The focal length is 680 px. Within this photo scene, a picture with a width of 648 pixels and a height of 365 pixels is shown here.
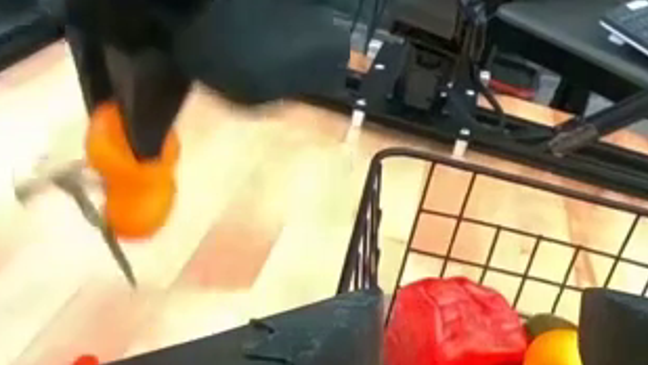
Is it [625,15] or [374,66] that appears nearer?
[374,66]

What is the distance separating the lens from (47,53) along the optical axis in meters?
0.724

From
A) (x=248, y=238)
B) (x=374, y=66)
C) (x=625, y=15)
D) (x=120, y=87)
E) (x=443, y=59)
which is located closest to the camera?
(x=120, y=87)

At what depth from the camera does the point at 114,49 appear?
280 mm

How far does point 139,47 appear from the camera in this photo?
10.75 inches

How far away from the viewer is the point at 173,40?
0.272 metres

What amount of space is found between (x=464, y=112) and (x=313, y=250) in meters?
0.303

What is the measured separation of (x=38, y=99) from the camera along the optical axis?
0.641 meters

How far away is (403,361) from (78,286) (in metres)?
0.212

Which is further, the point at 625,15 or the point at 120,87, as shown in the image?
the point at 625,15

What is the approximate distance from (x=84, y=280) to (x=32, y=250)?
0.144 feet

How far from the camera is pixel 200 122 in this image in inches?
25.96

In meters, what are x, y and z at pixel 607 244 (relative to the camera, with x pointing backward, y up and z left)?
(-0.602, -0.057, -0.264)

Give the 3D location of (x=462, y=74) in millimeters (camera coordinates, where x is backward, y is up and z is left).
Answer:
(-717, 115, -149)

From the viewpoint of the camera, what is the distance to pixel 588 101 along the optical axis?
935mm

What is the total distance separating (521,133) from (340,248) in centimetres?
30.5

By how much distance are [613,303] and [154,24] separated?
0.219m

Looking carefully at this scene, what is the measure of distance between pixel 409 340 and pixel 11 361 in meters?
0.214

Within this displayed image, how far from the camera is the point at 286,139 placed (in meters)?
0.661

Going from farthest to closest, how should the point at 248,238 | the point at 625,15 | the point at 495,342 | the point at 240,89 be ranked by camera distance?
the point at 625,15, the point at 248,238, the point at 495,342, the point at 240,89

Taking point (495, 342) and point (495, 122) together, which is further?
point (495, 122)

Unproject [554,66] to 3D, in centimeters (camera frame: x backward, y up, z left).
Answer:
(-95.8, 17.0, -33.6)

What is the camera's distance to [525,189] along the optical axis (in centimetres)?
66.0
